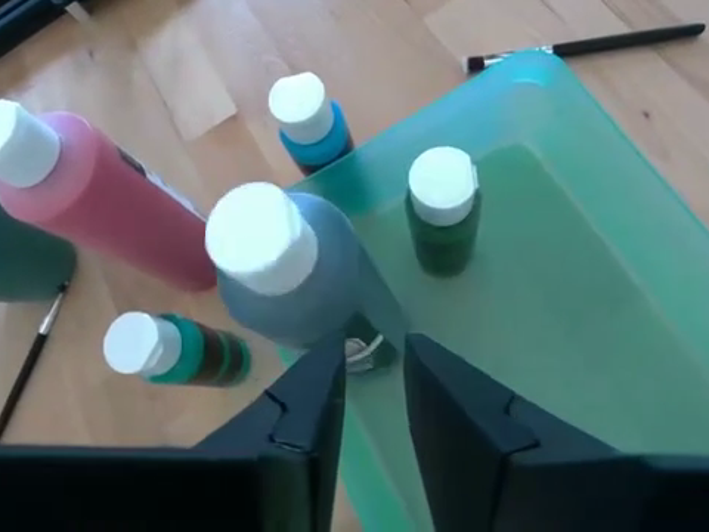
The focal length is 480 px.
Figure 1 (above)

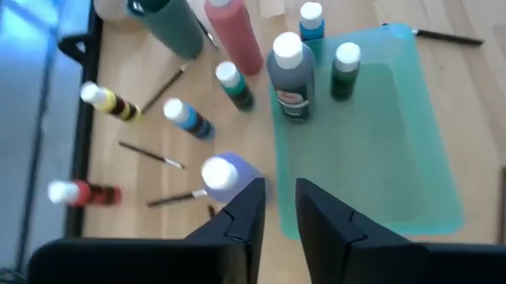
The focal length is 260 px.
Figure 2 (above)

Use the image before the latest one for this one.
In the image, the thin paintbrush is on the right.
